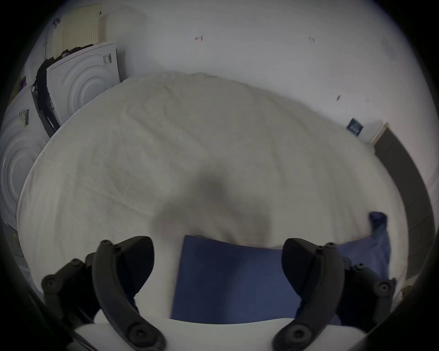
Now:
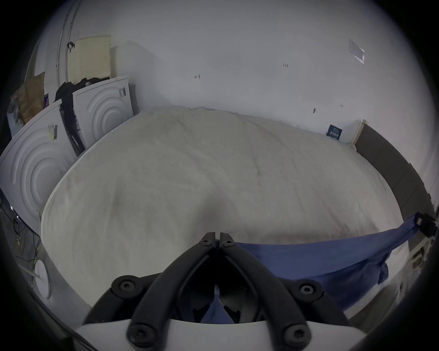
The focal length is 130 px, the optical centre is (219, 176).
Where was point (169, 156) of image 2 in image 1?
[131, 141]
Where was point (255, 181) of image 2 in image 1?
[276, 201]
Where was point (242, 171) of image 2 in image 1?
[254, 178]
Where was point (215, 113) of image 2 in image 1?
[217, 81]
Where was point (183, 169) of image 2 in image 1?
[145, 167]
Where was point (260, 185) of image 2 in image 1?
[283, 209]
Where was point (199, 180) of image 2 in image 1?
[169, 195]
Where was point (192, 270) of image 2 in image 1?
on the gripper
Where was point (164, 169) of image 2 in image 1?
[116, 165]
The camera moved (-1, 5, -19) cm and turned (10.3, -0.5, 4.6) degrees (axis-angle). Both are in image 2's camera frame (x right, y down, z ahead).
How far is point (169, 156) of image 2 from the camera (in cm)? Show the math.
Match in image 1: (131, 141)
Lens distortion: too large to triangulate
Depth by eye ≈ 41.4 cm
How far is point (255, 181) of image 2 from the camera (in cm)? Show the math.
Match in image 1: (276, 201)
Lens distortion: small
With the camera's turn undone = (276, 201) rotated by (-10.3, 0.5, -4.6) degrees = (283, 221)
Disparity in y = 221 - 181 = 40 px
Pixels from centre = 221 - 176 = 45 px
Depth = (focal length × move down - pixels from centre × move ahead) / disparity = (130 × 5 - 45 × (-19)) / 40 = (650 - (-855)) / 40 = 1505 / 40 = 37.6 cm
